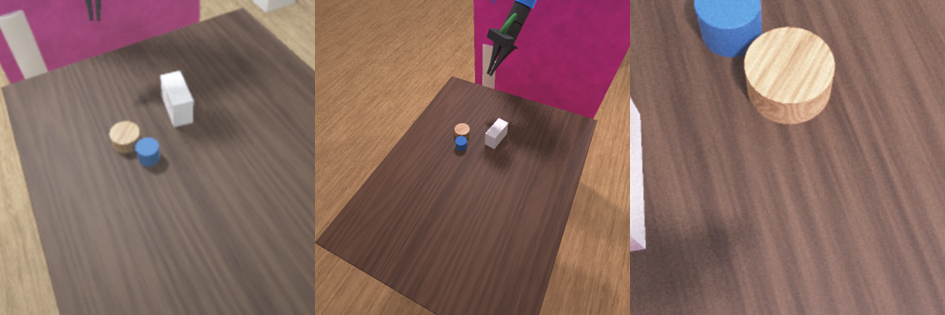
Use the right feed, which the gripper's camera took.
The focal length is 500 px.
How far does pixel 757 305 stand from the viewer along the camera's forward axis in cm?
24.1

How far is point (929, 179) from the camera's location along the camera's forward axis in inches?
10.48

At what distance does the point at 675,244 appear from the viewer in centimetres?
25.2

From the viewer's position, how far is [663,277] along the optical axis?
0.246 m

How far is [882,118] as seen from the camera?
281 millimetres

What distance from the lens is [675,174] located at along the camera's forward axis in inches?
10.50

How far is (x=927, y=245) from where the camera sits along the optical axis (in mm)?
252

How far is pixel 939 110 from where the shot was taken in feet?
0.928

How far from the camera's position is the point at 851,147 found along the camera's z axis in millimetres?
273
